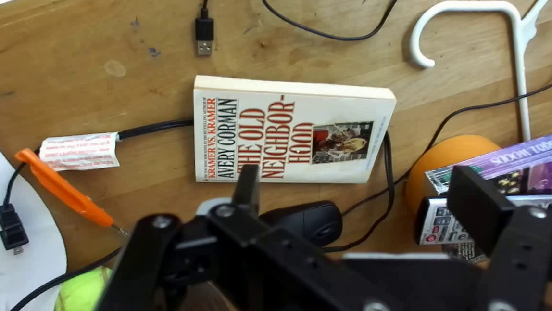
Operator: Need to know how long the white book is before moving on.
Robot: 178 mm
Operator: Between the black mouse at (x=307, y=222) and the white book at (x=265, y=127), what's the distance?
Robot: 125 mm
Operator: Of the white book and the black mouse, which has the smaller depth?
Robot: The white book
